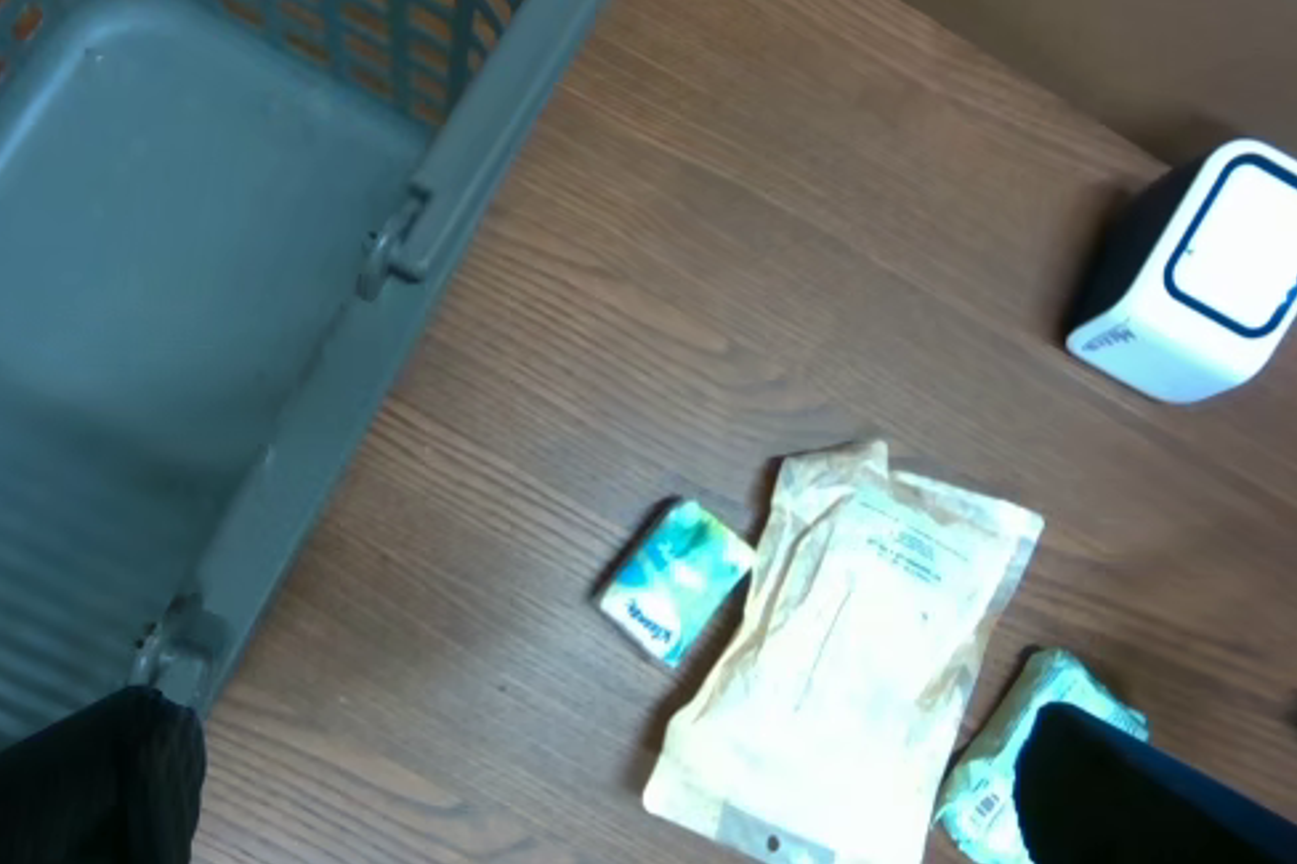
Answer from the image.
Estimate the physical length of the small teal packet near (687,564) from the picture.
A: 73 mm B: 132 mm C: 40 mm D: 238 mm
A
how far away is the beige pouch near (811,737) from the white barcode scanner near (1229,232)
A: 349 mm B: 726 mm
A
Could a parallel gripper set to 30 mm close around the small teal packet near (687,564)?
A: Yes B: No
B
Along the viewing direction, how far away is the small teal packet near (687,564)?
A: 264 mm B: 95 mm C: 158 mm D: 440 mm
D
